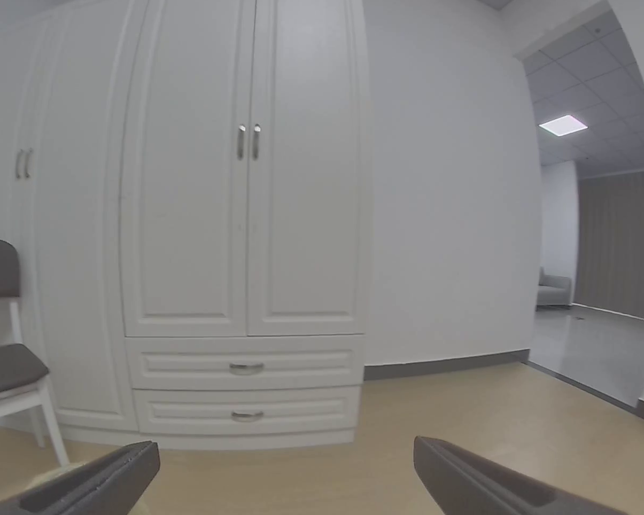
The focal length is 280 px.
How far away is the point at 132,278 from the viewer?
72.5 centimetres

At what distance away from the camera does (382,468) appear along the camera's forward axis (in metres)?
0.773

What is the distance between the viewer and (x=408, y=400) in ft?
4.232

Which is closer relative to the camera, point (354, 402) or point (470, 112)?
point (354, 402)

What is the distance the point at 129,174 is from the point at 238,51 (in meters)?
0.539

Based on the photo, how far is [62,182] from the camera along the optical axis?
2.166 feet

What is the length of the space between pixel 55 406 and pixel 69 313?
38.9 centimetres

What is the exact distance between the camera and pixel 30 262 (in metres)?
0.623

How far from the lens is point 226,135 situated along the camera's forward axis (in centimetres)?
80.0

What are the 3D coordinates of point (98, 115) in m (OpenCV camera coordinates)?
(-0.698, -0.502, 0.691)

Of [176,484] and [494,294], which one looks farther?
[494,294]

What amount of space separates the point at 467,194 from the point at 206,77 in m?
1.540

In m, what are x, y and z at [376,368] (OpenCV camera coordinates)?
(0.331, 0.633, 1.527)

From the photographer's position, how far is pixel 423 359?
63.62 inches

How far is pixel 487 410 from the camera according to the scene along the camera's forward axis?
1164 millimetres

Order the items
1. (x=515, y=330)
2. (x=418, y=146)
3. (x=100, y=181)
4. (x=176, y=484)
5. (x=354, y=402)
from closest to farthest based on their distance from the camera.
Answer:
(x=176, y=484), (x=100, y=181), (x=354, y=402), (x=418, y=146), (x=515, y=330)

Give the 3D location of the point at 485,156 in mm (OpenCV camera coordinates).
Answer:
(1069, -677, 1701)

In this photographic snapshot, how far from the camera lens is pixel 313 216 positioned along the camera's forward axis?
866 millimetres

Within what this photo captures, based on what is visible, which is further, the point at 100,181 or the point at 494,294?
the point at 494,294

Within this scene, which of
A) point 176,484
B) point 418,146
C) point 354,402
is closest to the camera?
point 176,484

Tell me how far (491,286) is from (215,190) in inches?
69.51

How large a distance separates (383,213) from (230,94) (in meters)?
0.988

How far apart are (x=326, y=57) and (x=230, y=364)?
1.075 m
